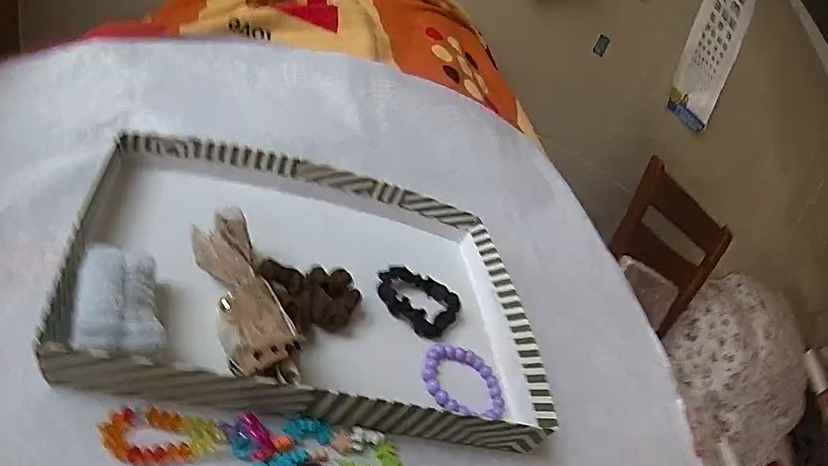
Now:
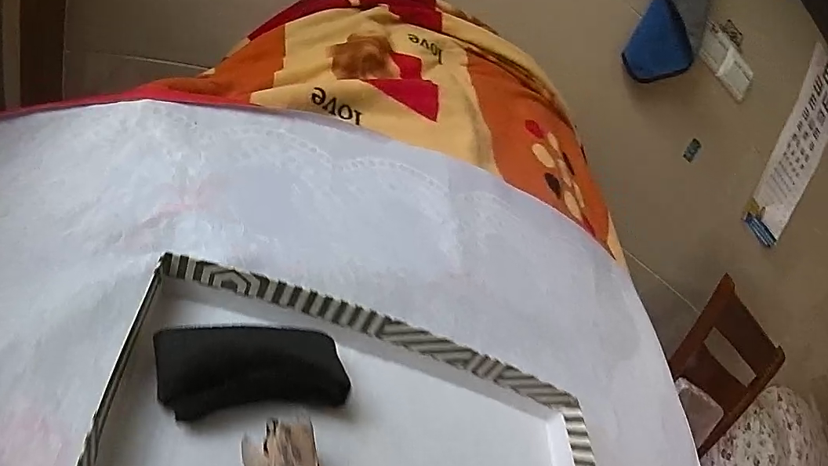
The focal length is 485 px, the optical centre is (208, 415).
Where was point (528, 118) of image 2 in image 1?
[428, 26]
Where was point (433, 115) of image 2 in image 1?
[334, 28]
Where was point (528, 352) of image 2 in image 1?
[431, 189]
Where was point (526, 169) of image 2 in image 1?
[424, 63]
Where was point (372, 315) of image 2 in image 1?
[284, 159]
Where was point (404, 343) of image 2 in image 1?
[314, 179]
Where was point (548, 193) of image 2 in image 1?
[446, 79]
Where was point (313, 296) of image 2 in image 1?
[236, 150]
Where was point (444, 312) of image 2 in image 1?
[352, 164]
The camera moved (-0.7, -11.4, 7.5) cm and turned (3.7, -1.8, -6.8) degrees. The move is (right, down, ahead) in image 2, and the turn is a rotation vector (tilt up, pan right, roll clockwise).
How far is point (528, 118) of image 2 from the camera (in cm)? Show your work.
Match in image 1: (428, 26)
Lens distortion: too large to triangulate
Estimated depth ≈ 41.8 cm
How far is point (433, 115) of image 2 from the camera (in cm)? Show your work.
Match in image 1: (334, 28)
Lens distortion: too large to triangulate
Estimated depth ≈ 36.8 cm
